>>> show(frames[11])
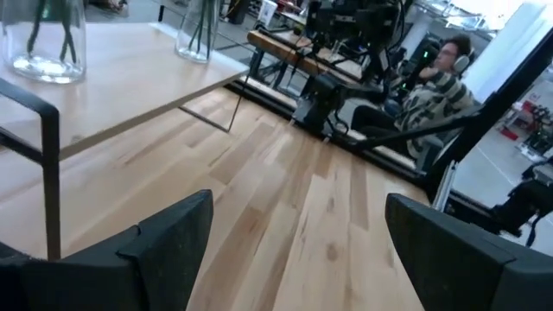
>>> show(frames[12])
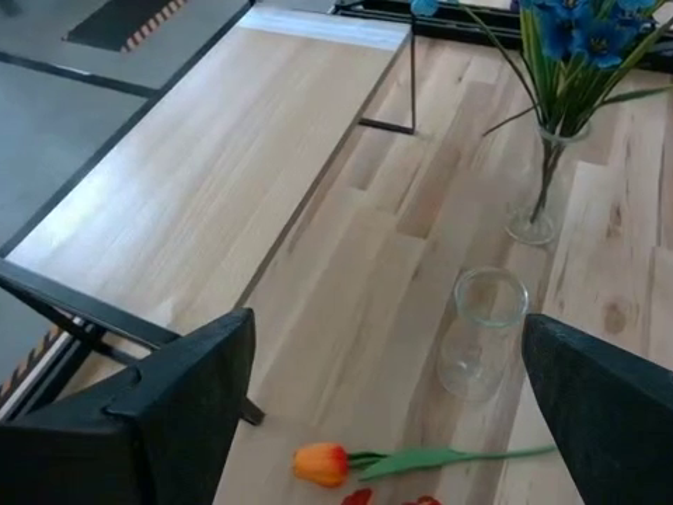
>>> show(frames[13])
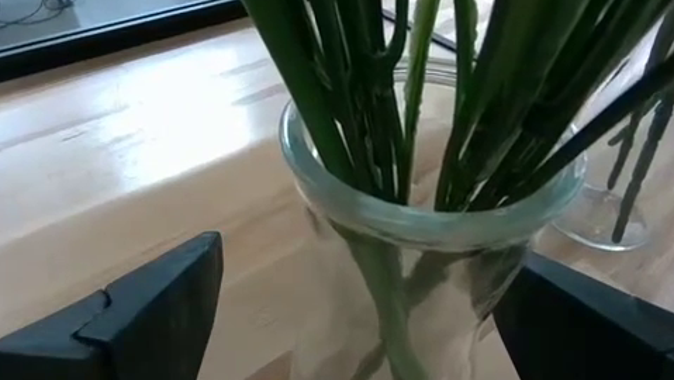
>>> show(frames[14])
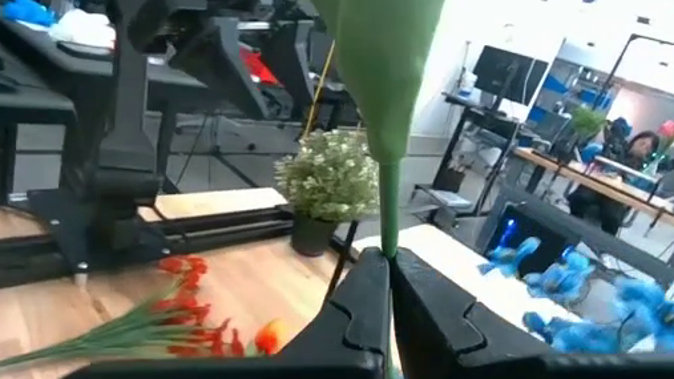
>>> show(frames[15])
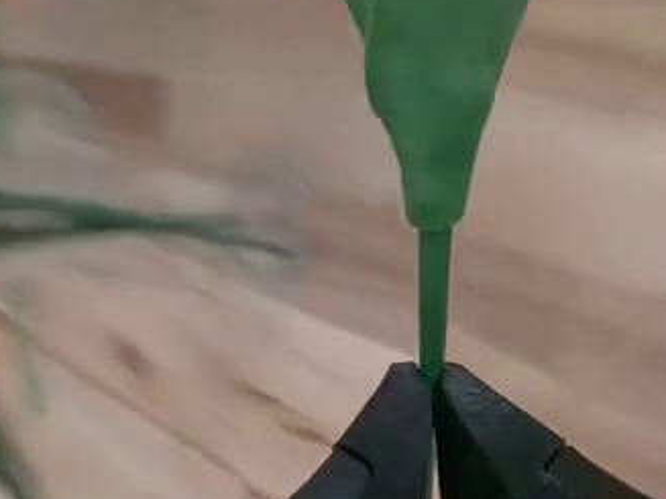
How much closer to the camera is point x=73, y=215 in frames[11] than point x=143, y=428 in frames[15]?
5.8 cm.
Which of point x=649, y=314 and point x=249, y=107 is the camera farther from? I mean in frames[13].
Point x=249, y=107.
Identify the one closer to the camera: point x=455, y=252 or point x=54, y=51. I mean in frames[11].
Point x=455, y=252.
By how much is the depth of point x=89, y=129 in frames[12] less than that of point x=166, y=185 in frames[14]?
47.1 cm.
